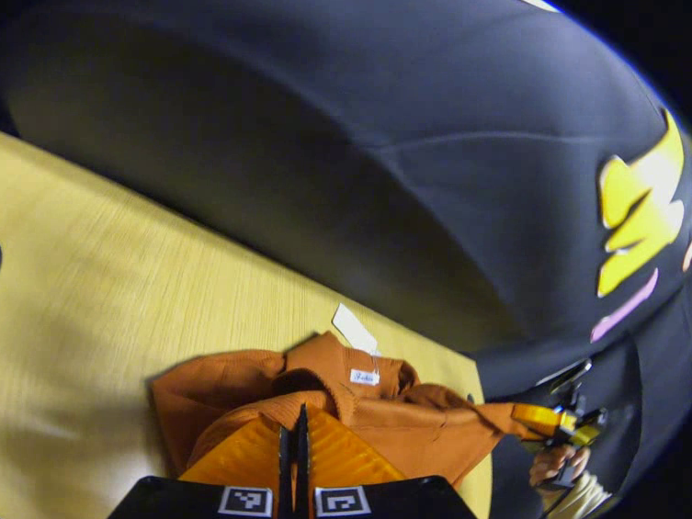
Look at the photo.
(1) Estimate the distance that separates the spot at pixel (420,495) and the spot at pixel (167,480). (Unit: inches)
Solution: Roughly 3 in.
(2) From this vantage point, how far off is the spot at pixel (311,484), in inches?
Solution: Roughly 3 in.
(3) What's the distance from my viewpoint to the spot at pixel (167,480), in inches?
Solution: Roughly 2 in.
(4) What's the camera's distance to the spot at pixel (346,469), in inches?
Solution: Roughly 3 in.
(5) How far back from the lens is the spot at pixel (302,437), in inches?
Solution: Roughly 4 in.
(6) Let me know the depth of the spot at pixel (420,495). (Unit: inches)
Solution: Roughly 2 in.
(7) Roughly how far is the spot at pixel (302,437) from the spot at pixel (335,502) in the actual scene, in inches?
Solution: Roughly 2 in.
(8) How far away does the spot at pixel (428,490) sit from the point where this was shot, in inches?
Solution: Roughly 2 in.
